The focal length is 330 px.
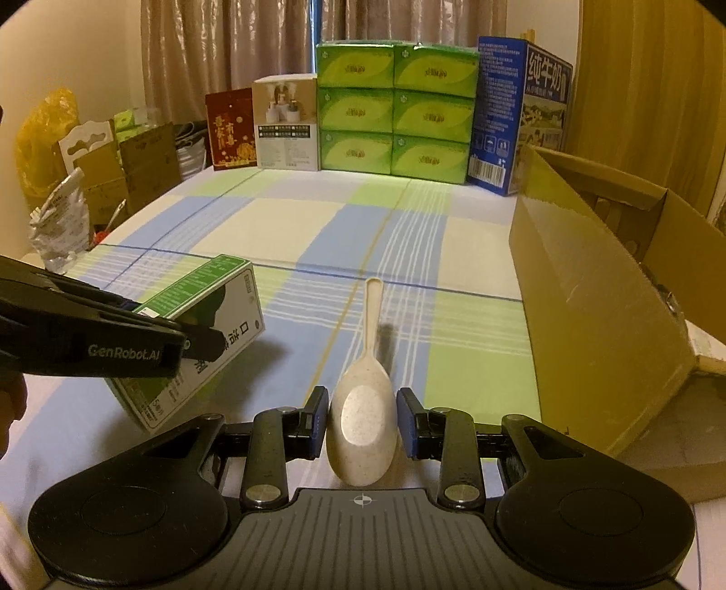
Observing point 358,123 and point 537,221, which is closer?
point 537,221

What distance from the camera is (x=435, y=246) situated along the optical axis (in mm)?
375

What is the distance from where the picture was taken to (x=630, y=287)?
111 millimetres

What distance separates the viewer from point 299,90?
1.587ft

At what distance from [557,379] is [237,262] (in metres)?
0.213

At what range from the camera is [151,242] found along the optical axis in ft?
1.281

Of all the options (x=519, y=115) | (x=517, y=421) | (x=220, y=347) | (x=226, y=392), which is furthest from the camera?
(x=519, y=115)

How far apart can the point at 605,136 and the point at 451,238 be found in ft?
1.658

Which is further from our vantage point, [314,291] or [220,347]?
[314,291]

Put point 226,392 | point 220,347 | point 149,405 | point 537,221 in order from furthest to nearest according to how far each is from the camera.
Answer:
point 537,221 → point 226,392 → point 220,347 → point 149,405

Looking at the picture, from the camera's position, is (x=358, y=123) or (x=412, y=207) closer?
(x=412, y=207)

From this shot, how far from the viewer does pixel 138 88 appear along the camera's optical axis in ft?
4.196

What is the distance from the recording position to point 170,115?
1418 mm

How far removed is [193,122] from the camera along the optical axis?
1256 millimetres

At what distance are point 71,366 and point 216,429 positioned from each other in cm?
5.6

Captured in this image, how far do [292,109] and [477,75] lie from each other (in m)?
0.315

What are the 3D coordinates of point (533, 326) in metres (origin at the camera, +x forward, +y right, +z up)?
(0.254, 0.142, -0.011)

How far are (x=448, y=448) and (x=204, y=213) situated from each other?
0.485 metres

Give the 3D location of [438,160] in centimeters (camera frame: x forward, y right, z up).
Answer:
(52.0, 13.1, 25.7)

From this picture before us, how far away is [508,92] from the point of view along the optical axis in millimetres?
408

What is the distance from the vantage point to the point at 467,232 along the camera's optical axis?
40.3cm

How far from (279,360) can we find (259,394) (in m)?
0.034

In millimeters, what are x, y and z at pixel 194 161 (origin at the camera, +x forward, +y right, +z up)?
(1288, -743, 683)
